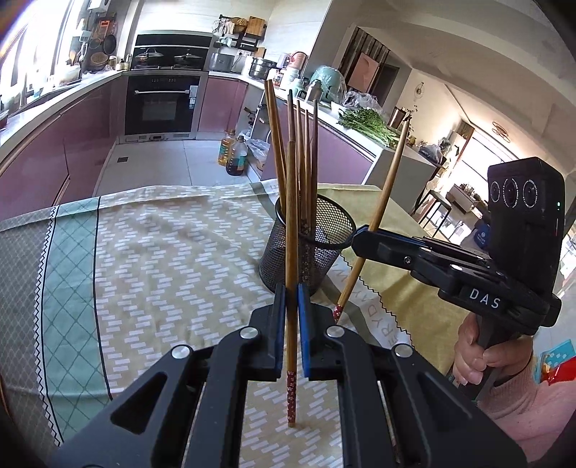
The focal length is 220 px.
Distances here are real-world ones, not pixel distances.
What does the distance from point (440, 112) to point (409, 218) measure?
602.5cm

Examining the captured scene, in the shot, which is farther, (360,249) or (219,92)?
(219,92)

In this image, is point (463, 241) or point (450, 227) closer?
point (463, 241)

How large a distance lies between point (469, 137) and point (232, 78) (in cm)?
698.2

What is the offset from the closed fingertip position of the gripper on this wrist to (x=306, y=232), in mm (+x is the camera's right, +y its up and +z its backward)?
(18, 35, -115)

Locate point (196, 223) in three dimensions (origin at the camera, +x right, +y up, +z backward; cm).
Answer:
(-13.4, 1.4, -29.7)

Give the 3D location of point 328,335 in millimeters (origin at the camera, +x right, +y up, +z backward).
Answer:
(15, -39, -77)

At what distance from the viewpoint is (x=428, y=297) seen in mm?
332

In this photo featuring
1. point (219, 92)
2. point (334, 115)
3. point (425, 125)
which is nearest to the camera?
point (334, 115)

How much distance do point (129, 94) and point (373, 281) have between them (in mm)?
2443

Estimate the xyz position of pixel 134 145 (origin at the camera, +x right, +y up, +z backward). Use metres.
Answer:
(-1.612, 0.904, -1.744)

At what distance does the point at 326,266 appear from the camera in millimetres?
233

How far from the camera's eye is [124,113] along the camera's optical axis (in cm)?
148.9

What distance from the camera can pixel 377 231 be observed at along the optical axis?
0.148 meters

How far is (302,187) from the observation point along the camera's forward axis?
0.790 feet

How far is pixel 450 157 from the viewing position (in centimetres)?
510.1

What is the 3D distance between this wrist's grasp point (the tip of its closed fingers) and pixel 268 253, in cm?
12.0

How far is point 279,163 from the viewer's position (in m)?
0.200

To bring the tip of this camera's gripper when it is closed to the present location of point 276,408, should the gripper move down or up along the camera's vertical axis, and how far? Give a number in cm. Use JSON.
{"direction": "down", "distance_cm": 12.7}

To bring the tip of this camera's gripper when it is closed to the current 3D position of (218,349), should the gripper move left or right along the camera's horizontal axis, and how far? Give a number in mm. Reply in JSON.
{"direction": "left", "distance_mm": 25}

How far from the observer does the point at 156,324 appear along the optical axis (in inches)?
6.99

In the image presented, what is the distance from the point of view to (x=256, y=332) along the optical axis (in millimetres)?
79

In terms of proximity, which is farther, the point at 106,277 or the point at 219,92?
the point at 219,92

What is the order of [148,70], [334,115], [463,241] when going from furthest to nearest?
[463,241] → [148,70] → [334,115]

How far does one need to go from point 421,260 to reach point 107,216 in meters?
0.366

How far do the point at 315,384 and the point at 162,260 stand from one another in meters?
0.220

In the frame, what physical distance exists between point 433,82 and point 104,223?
5969 millimetres
